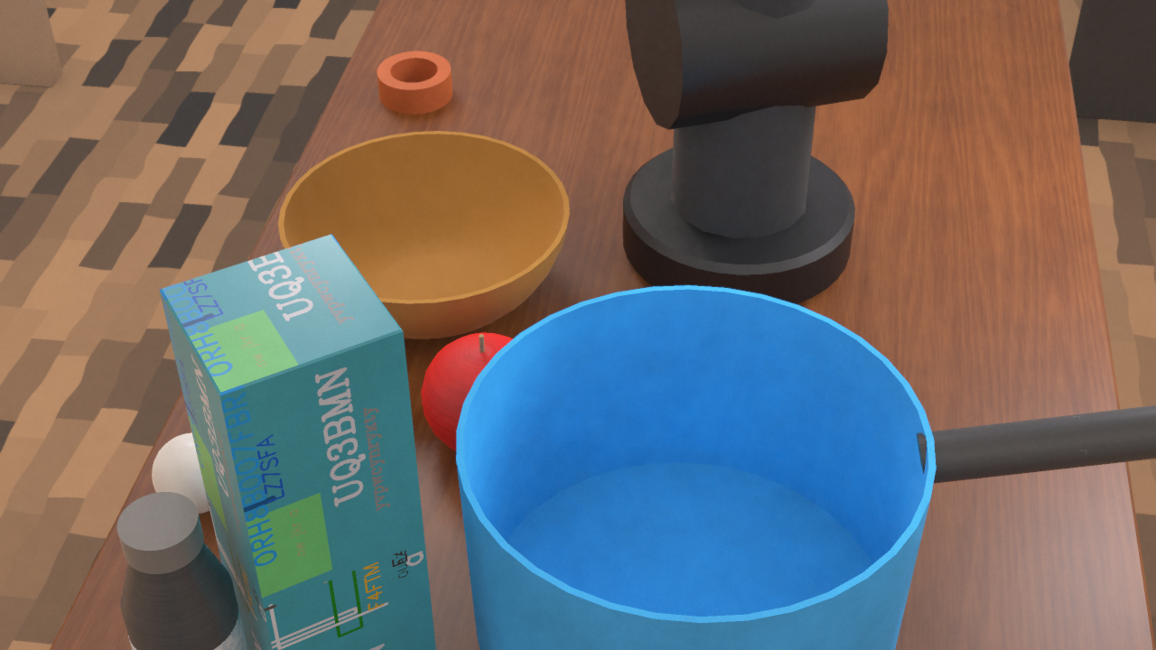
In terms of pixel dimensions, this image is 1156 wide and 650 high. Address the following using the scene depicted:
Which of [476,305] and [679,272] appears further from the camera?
[679,272]

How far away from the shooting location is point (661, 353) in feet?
2.515

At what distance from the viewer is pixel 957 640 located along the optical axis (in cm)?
73.0

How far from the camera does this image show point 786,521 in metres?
0.781

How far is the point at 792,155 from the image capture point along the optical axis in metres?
0.878

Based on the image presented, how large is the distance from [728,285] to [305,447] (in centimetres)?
37.3

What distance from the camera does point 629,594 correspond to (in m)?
0.747

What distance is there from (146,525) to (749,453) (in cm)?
31.9

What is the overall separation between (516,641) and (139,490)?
0.823 ft

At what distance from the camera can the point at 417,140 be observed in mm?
948

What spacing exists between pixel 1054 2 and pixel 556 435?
0.618m

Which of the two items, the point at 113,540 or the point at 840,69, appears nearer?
the point at 113,540

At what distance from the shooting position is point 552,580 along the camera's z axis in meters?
0.609

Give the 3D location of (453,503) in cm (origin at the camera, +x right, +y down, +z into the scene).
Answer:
(-6.2, 8.9, 79.8)

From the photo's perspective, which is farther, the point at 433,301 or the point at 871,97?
the point at 871,97

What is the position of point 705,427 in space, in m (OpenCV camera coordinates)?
(0.064, 0.051, 0.796)

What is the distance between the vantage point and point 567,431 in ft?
2.544

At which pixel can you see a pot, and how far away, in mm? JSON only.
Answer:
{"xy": [717, 477], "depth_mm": 804}
